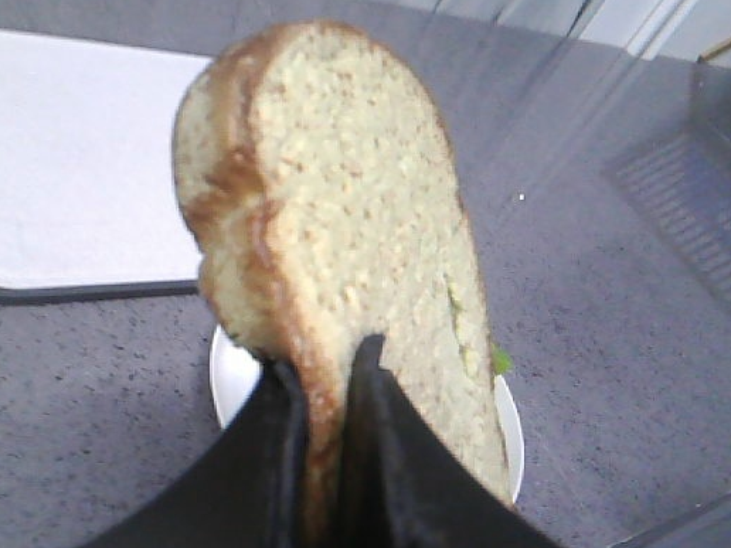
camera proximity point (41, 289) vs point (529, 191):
point (41, 289)
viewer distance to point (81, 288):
351 mm
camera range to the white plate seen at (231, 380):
351 mm
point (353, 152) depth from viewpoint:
136 mm
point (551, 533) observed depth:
388 mm
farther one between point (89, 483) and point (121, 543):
point (89, 483)
